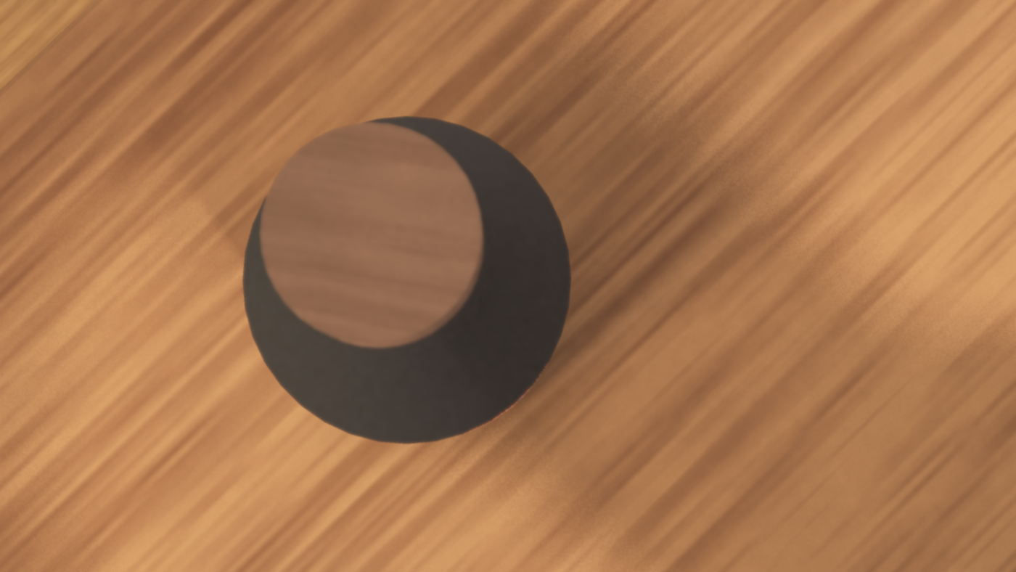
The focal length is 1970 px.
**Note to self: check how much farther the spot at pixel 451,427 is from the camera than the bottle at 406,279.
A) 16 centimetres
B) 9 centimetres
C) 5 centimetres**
B

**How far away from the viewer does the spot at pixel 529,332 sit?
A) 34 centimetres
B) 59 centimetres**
A

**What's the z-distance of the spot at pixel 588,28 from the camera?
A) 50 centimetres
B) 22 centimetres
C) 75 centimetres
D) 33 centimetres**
A

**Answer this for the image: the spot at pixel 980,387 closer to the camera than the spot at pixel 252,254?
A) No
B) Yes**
A

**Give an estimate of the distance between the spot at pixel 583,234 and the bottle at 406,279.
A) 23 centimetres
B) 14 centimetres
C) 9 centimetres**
A

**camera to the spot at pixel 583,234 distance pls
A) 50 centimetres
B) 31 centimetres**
A

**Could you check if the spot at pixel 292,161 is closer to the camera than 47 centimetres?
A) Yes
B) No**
A

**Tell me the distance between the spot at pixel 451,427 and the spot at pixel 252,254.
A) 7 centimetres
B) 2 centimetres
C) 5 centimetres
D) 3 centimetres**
C

